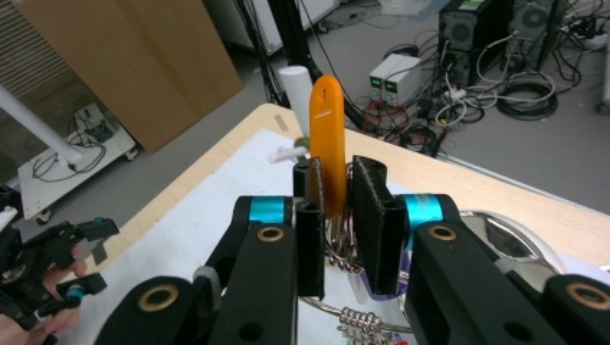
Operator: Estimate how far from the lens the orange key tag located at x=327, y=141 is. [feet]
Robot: About 0.4 ft
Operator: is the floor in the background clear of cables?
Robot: no, there are cables all over it
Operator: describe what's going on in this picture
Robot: a black gripper with blue bands is holding an orange object over a table covered with a white sheet, with some metal rings hanging around it. another black gripper is off to the left with a hand near it. on the floor behind there's a big sheet of cardboard, some electronics and a lot of tangled cables.
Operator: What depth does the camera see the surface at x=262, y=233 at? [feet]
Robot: About 0.2 ft
